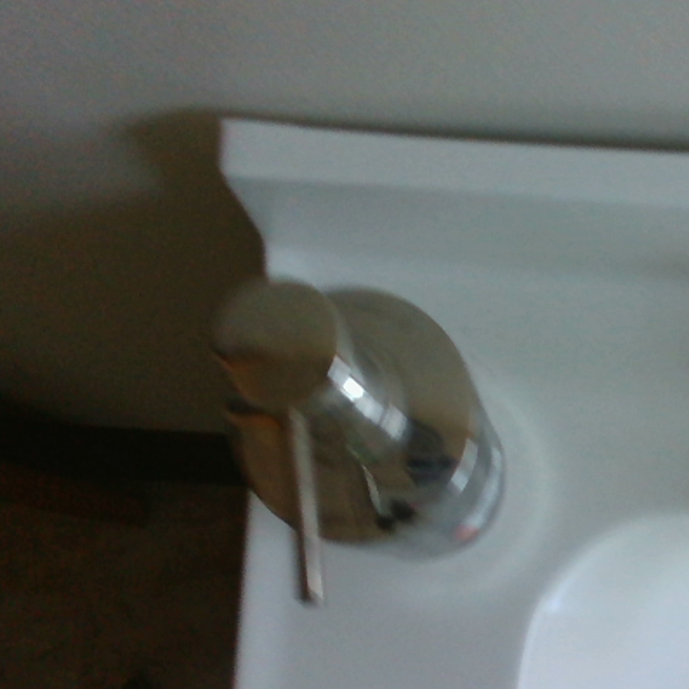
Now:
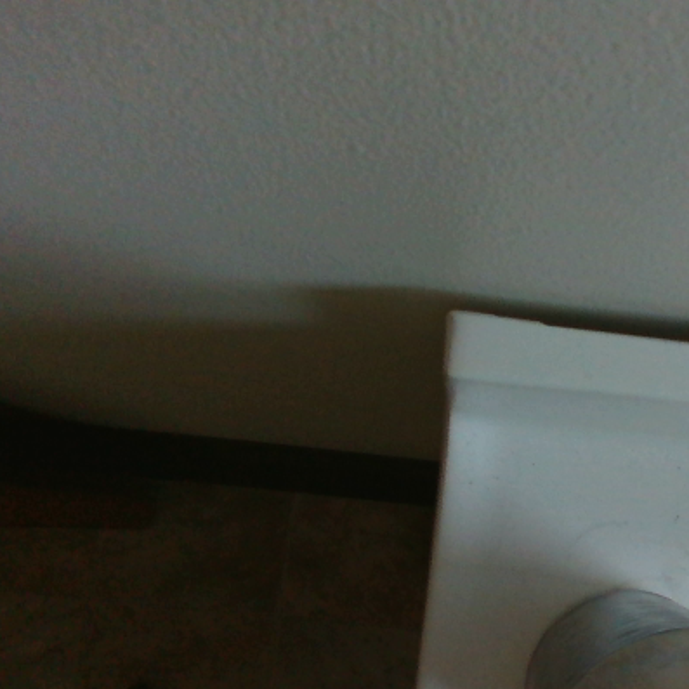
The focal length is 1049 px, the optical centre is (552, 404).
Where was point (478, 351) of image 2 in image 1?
[247, 151]
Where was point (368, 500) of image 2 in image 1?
hidden
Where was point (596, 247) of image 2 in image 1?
[305, 33]
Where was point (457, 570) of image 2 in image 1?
hidden
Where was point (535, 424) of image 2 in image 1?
[336, 250]
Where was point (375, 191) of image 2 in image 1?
out of view
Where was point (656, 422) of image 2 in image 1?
[428, 233]
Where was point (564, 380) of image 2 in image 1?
[320, 174]
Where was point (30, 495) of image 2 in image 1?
[16, 474]
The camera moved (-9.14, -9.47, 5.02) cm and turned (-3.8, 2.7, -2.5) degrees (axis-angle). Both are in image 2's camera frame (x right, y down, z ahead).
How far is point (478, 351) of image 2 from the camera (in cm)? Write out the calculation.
Match in image 1: (247, 151)
Lens distortion: small
Without the rotation = (247, 151) rotated by (3.8, -2.7, 2.5) degrees = (200, 57)
Shift in y = 57 - 351 = -294 px
Pixels from centre = 57 - 404 = -347 px
Depth = (focal length · move down - pixels from centre · move ahead) / shift = (1049 · (-9.47) - (-347) · 5.02) / (-294) = (-9934.03 - (-1741.94)) / (-294) = -8192.09 / (-294) = 27.9 cm
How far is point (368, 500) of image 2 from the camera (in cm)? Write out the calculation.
Match in image 1: hidden, so can't triangulate
Depth ≈ 118.1 cm
